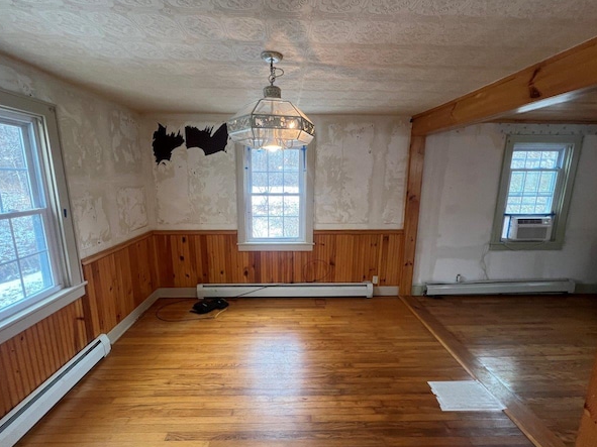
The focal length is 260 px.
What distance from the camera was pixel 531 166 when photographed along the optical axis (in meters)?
3.50

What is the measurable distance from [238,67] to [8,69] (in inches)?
55.8

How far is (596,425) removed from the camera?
1.20 metres

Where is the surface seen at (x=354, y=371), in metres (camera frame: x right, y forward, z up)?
(0.46, 2.19, -1.24)

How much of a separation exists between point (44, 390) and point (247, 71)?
263 cm

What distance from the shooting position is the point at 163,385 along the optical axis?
6.54 ft

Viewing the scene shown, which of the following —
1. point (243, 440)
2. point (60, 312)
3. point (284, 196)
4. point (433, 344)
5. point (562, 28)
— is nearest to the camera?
point (562, 28)

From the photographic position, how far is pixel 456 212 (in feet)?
11.6

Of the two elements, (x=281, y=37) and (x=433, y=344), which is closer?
(x=281, y=37)

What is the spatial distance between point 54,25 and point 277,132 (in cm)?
115

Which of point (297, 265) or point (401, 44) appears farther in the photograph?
point (297, 265)

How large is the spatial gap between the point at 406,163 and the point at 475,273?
71.7 inches

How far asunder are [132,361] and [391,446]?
214 cm

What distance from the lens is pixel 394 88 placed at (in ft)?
7.15

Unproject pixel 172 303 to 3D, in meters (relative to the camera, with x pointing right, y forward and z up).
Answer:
(-1.64, 3.33, -1.03)

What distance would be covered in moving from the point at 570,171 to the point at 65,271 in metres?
5.66

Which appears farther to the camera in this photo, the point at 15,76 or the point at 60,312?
the point at 60,312

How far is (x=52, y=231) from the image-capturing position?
1.94 metres

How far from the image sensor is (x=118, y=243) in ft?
8.81

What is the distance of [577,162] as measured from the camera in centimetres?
346

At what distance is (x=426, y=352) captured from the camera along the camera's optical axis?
2.46 m

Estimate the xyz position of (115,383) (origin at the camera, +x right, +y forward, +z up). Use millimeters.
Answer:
(-1442, 2008, -1264)

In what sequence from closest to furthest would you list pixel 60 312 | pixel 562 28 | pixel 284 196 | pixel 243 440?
1. pixel 562 28
2. pixel 243 440
3. pixel 60 312
4. pixel 284 196
